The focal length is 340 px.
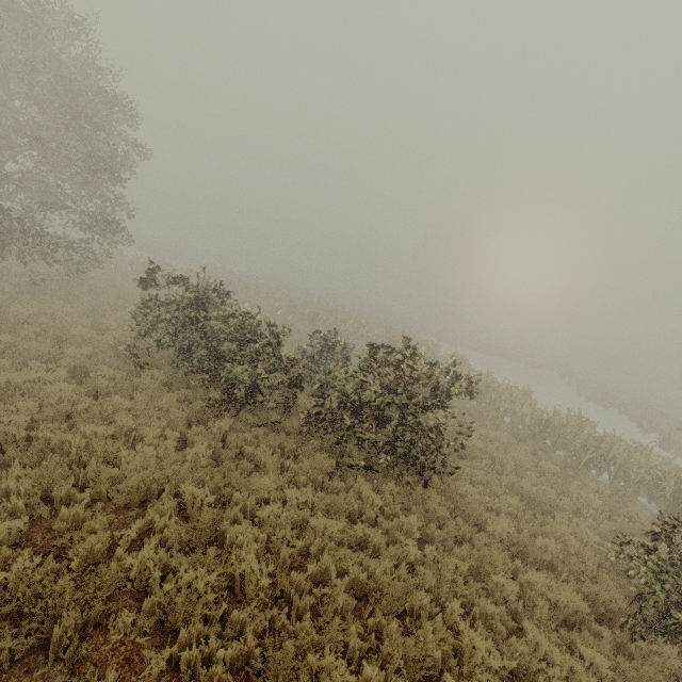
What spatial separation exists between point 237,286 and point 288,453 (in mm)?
25169

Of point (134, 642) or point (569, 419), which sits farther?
point (569, 419)

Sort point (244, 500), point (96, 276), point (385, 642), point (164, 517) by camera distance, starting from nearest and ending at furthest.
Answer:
point (385, 642) → point (164, 517) → point (244, 500) → point (96, 276)

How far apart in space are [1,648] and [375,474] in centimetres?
648

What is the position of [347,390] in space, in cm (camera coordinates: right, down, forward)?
(18, 127, 874)

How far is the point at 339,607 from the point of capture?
4.66 meters

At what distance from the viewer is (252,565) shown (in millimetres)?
4816

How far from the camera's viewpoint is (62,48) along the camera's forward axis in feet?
47.0

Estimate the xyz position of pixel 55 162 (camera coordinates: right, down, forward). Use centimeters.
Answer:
(-1156, -724, 1383)

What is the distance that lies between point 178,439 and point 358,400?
4.35m

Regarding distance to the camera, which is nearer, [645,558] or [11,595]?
[11,595]

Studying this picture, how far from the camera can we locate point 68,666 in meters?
3.61

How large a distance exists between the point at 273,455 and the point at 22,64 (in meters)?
17.5

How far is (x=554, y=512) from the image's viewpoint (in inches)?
366

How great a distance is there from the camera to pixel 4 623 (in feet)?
11.8

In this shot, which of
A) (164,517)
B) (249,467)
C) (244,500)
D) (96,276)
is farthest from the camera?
(96,276)

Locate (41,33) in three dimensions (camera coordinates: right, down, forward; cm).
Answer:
(-1138, -1166, 1294)

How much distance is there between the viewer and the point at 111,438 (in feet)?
23.5

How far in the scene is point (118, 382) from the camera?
376 inches

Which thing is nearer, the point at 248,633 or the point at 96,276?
the point at 248,633

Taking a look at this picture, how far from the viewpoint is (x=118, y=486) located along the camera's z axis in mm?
5539

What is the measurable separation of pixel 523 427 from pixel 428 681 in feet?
44.4
